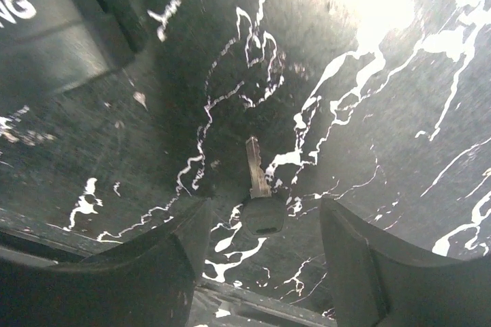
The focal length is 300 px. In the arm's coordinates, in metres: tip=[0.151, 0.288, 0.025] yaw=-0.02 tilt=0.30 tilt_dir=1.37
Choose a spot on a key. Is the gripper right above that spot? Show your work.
Key: pixel (264, 212)
Spot straight below the gripper: (253, 188)
Gap right in the image ≈ 0.005 m
Gap up in the image ≈ -0.018 m
Image right, in the arm's axes = (cos(yaw), sin(yaw)) = (cos(-0.02), sin(-0.02)) = (1.000, -0.020)
Image up, in the arm's axes = (-sin(yaw), cos(yaw)) = (0.020, 1.000)
Move = gap right × image right + gap up × image up = 0.005 × (1.000, -0.020) + (-0.018) × (0.020, 1.000) = (0.005, -0.018) m
New position = tip + move = (0.151, 0.288) + (0.005, -0.018) = (0.156, 0.270) m
Length of the move = √(0.005² + (-0.018)²) = 0.019 m
Lined up (within 0.02 m)? 0.019 < 0.02, so yes
